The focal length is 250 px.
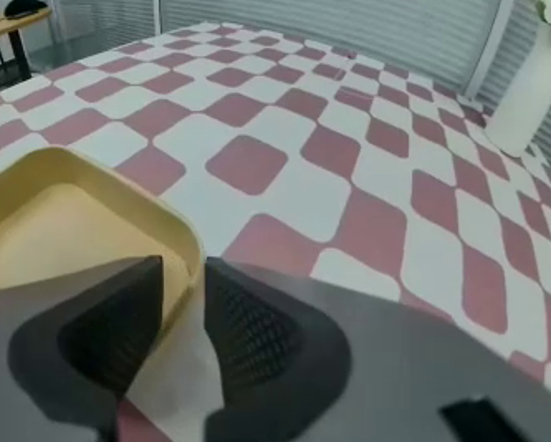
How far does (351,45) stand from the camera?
58.7cm

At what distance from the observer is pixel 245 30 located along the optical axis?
56.9 centimetres

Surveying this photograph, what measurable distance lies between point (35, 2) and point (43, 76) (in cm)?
134.6

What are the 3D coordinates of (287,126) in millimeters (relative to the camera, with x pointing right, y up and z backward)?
(19, 119, -315)

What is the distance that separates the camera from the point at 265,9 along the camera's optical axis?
0.58 m

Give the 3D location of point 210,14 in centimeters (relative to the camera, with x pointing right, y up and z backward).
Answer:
(-17.5, 68.4, -62.7)

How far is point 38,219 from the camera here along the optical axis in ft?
0.45

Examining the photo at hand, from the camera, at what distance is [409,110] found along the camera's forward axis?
42.8cm

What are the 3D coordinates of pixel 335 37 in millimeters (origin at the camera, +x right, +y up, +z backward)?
(199, 479, -585)

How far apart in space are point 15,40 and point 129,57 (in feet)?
4.33

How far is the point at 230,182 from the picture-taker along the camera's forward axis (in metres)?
0.24

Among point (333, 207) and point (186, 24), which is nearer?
point (333, 207)

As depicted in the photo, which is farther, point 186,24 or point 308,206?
point 186,24

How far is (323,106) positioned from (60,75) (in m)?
0.47

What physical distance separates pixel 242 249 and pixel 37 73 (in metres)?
2.83

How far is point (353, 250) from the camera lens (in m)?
0.23

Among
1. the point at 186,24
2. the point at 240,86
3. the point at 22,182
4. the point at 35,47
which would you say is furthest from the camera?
the point at 35,47

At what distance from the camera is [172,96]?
0.996ft

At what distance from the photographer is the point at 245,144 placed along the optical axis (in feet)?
0.91

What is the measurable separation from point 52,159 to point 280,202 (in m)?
0.20

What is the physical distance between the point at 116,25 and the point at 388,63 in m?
1.17

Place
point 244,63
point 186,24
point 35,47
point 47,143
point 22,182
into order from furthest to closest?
point 35,47
point 186,24
point 244,63
point 47,143
point 22,182
